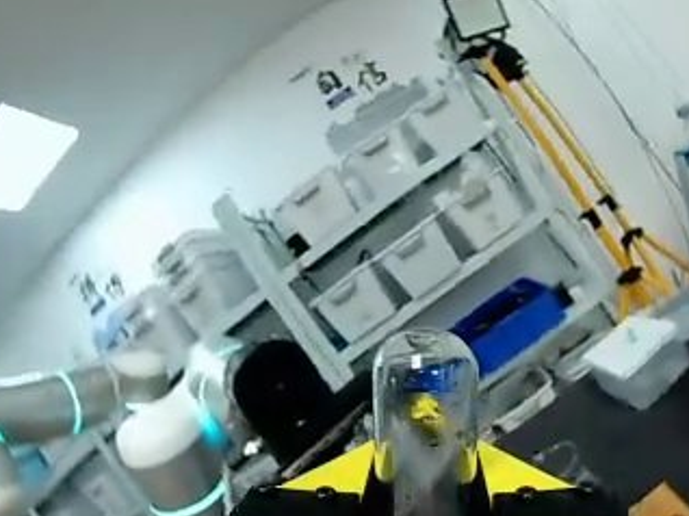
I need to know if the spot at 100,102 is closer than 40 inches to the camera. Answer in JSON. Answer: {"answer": false}
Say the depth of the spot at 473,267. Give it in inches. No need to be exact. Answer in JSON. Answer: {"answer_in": 69}
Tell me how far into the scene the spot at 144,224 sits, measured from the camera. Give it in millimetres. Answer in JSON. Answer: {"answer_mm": 2639}
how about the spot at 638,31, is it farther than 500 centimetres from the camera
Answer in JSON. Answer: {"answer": false}
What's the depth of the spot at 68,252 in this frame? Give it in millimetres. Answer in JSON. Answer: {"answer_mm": 2762}
